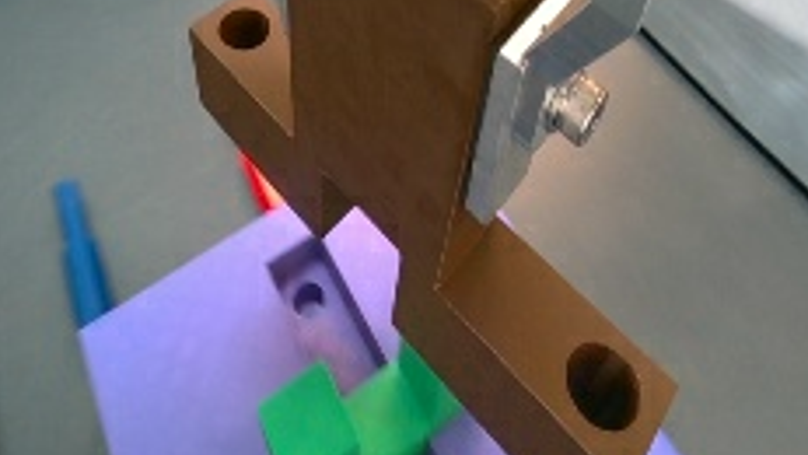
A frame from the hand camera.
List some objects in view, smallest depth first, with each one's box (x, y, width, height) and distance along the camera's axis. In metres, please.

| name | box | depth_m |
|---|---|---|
| green plastic block | [399, 340, 63, 98] | 0.244 |
| red plastic part | [241, 154, 42, 60] | 0.375 |

